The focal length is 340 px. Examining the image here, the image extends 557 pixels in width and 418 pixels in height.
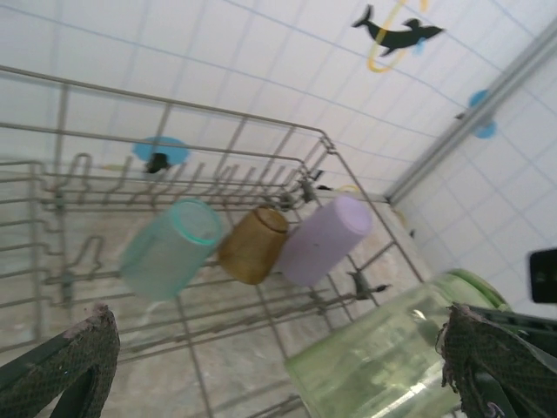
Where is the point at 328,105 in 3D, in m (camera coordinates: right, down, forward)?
(0.091, -0.187, 0.608)

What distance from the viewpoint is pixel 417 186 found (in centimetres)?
89.4

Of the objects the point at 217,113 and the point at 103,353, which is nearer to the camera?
the point at 103,353

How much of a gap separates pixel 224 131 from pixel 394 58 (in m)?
0.316

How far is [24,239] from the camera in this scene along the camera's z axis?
1.246ft

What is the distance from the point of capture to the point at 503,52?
66.5 centimetres

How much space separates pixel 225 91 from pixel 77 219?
0.889 ft

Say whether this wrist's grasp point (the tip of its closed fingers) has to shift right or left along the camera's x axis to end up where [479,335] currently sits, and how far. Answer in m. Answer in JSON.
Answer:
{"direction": "right", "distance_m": 0.047}

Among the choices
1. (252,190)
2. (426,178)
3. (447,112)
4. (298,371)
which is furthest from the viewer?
(426,178)

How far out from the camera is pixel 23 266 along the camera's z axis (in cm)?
36.2

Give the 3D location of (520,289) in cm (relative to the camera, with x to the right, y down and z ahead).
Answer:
(50.2, 16.3, 69.8)

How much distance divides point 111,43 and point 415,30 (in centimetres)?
45.5

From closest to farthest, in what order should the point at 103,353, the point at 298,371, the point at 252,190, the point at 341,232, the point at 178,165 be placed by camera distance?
the point at 103,353 → the point at 298,371 → the point at 341,232 → the point at 178,165 → the point at 252,190

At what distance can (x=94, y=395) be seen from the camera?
83 mm

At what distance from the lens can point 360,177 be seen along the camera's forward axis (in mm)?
828

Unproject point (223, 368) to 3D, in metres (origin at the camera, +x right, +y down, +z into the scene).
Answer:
(-0.063, 0.184, 0.396)

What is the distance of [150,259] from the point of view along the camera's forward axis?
13.04 inches

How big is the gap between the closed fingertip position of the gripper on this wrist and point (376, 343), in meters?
0.142

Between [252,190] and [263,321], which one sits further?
[252,190]

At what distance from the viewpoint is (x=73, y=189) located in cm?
45.7

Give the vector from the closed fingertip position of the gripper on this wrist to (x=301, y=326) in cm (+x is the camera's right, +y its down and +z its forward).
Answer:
(3.3, 13.3, 39.5)

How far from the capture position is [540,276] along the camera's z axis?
0.846 ft

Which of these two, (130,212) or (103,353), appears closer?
(103,353)

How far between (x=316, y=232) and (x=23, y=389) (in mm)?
383

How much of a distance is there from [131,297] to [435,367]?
331 millimetres

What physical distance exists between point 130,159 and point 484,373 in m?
0.546

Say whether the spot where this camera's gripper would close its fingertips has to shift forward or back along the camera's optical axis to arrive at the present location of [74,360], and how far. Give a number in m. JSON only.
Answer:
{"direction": "back", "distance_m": 0.021}
